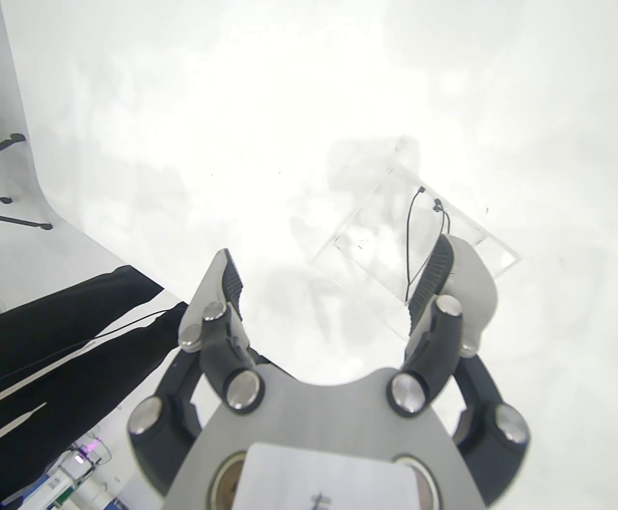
**What's the distance from my viewpoint to the spot at pixel (533, 331)? (in m) No need to be exact.**
0.17 meters

**Need the closer of the spot at pixel (298, 227) and the spot at pixel (436, 309) to the camera.**
The spot at pixel (436, 309)

**Can you tell how far the spot at pixel (88, 272) is from the camera? (in m) No need to be exact.**
1.77 meters

**Quick check: how far is the spot at pixel (521, 296) from the spot at pixel (88, 272)? (in m) No need to be exact.**
2.66 meters

